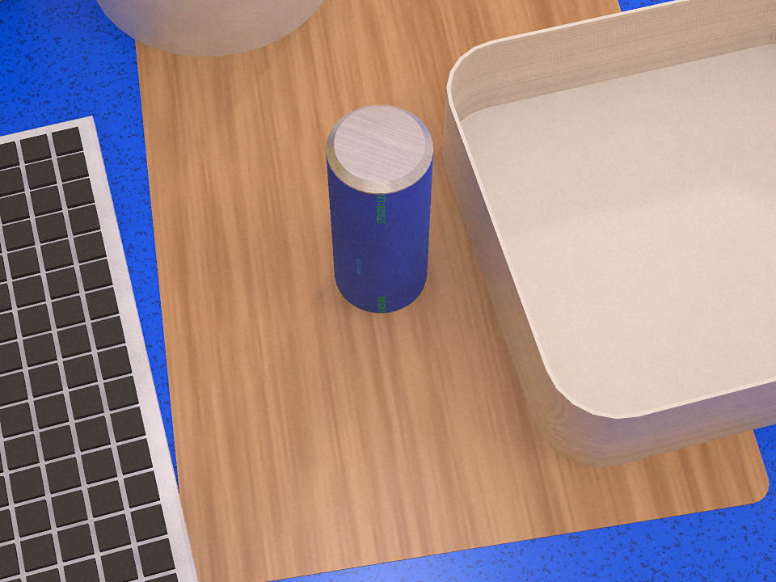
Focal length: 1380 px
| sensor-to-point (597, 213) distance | 81.2 cm |
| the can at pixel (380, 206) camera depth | 67.9 cm |
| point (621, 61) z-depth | 84.4 cm |
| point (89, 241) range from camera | 78.8 cm |
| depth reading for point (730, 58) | 86.7 cm |
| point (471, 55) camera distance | 79.2 cm |
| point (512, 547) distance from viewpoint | 71.9 cm |
